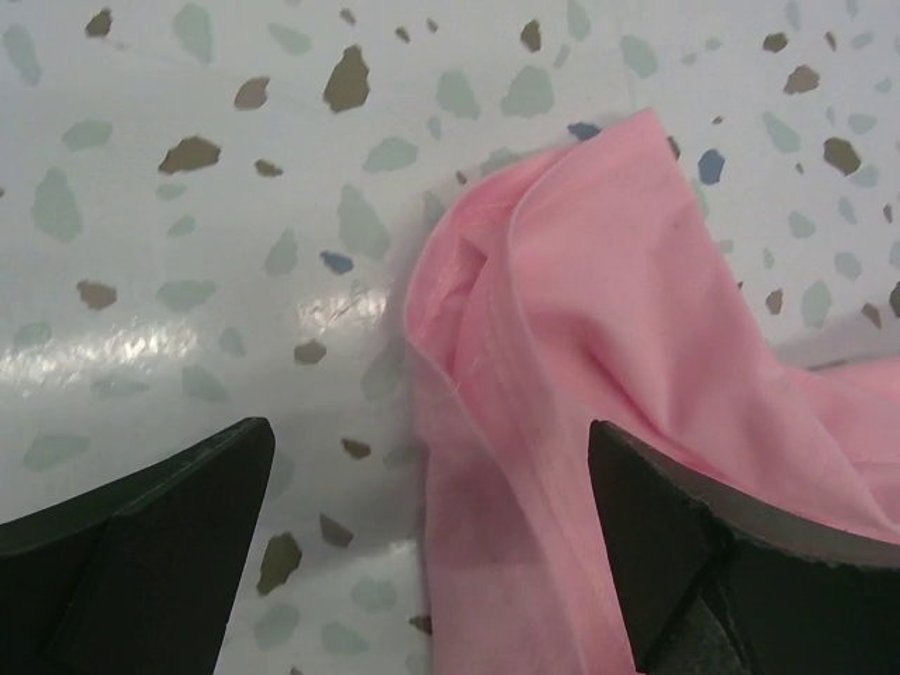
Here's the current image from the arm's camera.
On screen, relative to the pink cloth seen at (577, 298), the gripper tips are lower.
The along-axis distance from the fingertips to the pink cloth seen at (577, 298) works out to 5.3 cm.
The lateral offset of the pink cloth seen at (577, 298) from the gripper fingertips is 4.8 cm right.
